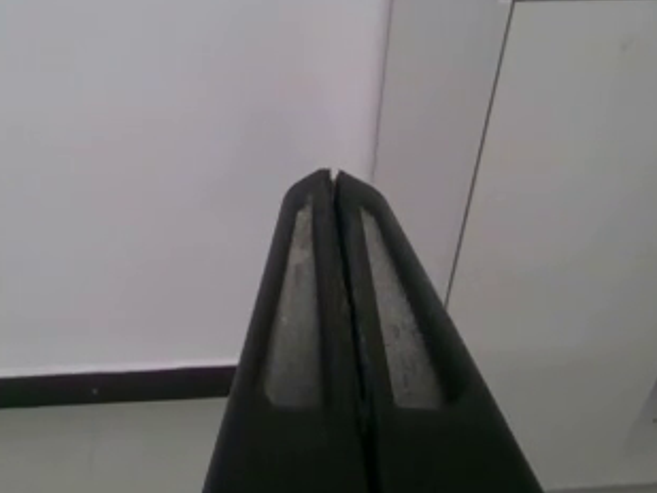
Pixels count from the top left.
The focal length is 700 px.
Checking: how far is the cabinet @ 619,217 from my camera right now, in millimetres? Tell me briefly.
About 626 mm from the camera.
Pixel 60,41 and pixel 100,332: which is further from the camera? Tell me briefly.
Pixel 100,332 is farther.
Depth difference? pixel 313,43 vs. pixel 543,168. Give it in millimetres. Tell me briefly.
231 mm.
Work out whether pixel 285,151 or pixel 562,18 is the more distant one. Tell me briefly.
I'd go with pixel 285,151.
